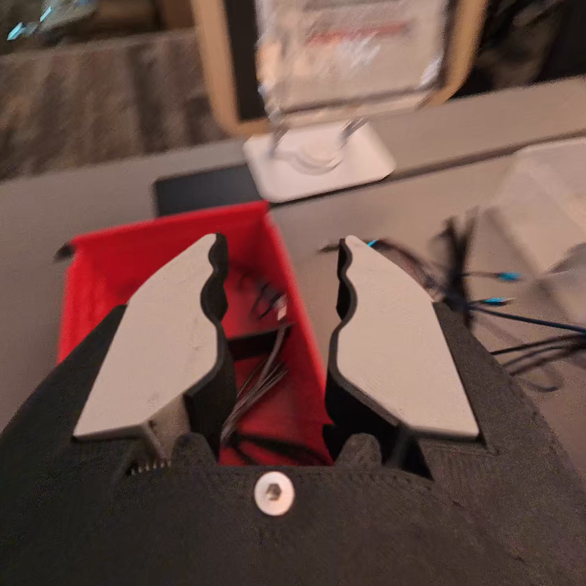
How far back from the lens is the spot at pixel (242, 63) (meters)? around 0.344 m
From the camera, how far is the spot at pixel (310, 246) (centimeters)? around 47.7 cm
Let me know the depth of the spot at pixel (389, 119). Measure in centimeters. around 62.3 cm
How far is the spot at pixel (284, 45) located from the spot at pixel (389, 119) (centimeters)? around 34.8 cm
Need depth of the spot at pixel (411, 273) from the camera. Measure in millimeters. around 463 mm
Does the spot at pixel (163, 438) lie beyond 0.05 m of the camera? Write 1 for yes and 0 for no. 1
